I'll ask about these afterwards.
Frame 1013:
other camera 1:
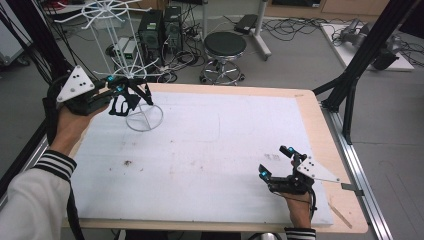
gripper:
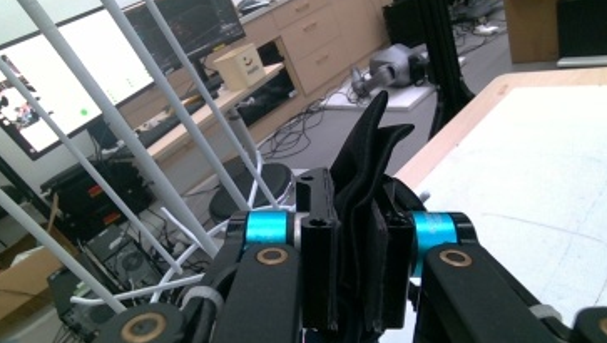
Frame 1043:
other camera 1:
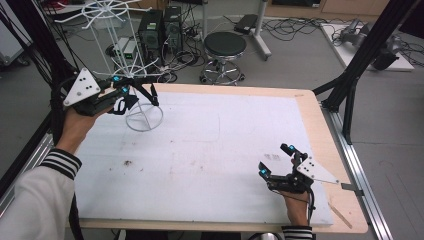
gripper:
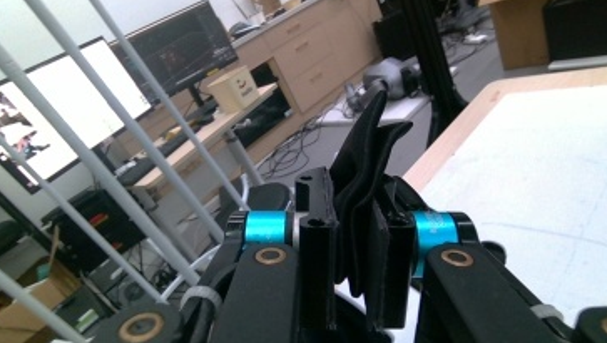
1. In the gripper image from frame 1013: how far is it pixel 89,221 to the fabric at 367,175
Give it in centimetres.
280cm
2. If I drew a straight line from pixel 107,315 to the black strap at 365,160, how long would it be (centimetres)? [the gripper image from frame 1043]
146cm
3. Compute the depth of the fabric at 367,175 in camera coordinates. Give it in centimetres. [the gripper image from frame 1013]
10cm
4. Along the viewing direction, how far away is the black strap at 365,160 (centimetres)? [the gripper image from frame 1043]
10cm
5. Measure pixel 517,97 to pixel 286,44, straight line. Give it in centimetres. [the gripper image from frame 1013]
248cm
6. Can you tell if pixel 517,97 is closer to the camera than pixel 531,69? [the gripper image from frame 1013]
Yes
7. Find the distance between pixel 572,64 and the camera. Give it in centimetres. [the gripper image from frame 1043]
190cm
